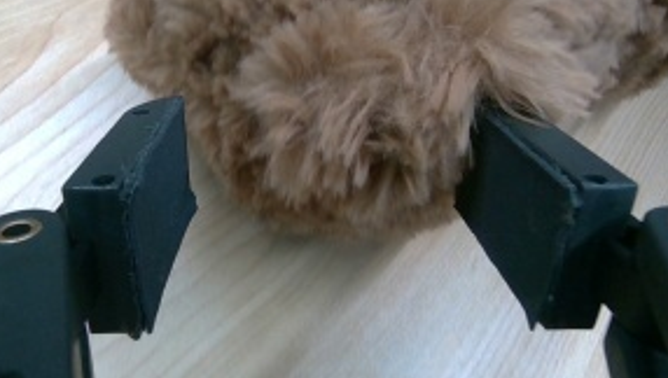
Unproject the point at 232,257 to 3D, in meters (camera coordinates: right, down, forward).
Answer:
(-0.034, 0.023, 0.166)

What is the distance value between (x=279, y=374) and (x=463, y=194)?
3.17 inches

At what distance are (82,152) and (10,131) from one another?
27 millimetres

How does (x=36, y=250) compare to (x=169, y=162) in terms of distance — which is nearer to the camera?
(x=36, y=250)

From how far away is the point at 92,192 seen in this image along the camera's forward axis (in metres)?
0.073

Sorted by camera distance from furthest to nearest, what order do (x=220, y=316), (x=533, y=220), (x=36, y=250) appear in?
1. (x=220, y=316)
2. (x=533, y=220)
3. (x=36, y=250)

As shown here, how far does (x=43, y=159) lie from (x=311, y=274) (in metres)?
0.100

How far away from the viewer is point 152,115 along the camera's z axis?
0.097 meters

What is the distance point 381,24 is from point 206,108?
0.062m

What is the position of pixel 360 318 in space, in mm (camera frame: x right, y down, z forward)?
(8, 41, 167)

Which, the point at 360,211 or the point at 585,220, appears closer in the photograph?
the point at 585,220

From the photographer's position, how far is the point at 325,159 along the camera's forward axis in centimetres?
10.4

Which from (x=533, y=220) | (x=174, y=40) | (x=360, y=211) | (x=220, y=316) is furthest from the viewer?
(x=220, y=316)

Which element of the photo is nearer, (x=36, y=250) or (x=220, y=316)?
(x=36, y=250)

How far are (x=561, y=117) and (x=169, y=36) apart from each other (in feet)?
0.332

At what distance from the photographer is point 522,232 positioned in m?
0.091

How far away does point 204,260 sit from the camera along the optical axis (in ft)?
0.537

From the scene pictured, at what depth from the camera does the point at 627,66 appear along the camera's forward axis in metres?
0.165

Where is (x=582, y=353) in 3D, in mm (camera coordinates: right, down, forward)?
(82, 55, 179)

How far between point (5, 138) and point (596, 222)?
17.9 centimetres

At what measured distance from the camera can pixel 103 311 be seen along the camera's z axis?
8.1 centimetres

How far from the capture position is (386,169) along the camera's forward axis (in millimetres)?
106

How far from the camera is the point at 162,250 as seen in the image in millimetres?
91
